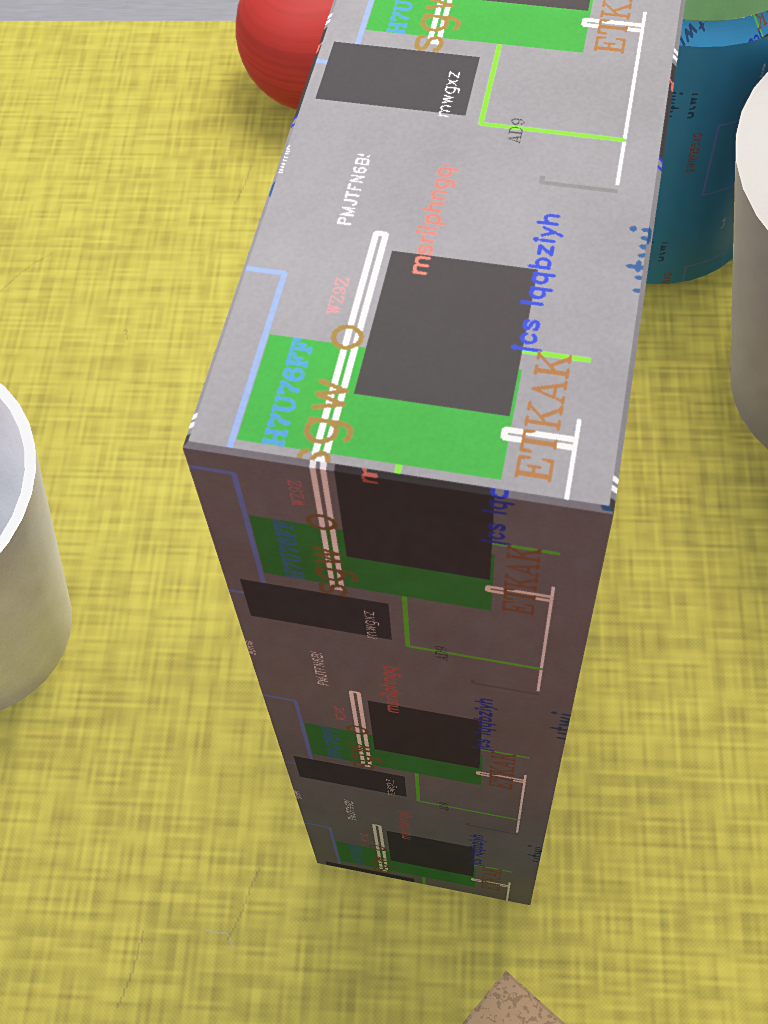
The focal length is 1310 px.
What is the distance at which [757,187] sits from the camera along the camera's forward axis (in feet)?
1.210

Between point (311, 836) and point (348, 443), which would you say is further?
point (311, 836)

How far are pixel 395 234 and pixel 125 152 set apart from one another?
1.184 feet

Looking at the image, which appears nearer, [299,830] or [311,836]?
[311,836]

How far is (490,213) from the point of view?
212mm

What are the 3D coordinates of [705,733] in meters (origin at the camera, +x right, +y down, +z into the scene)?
(0.099, 0.068, 0.401)

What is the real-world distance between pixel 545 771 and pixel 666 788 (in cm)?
12.9

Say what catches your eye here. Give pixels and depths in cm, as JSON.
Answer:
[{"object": "box", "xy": [437, 414], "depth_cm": 19.2}]

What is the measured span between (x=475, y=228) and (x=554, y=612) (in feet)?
0.208

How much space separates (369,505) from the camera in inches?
7.69

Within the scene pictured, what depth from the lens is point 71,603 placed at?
0.434 meters

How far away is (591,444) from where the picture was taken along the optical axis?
0.188 meters

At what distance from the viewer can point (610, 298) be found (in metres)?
0.202

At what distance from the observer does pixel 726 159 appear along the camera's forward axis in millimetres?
433

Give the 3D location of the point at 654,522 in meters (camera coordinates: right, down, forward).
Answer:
(0.091, 0.004, 0.439)

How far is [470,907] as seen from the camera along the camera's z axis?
0.378 meters

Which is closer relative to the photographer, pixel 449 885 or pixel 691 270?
pixel 449 885

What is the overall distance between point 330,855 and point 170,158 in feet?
0.986
